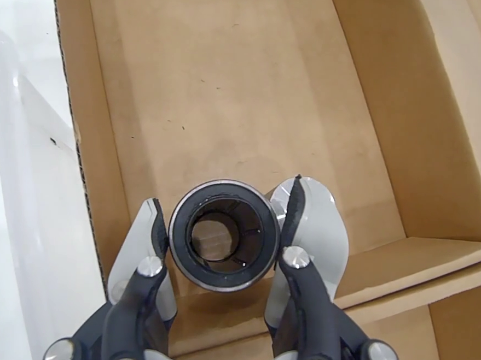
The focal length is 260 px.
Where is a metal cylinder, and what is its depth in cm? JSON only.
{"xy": [223, 229], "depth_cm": 17.8}
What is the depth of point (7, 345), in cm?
16.8
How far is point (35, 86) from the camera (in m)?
0.189
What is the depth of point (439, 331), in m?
0.191
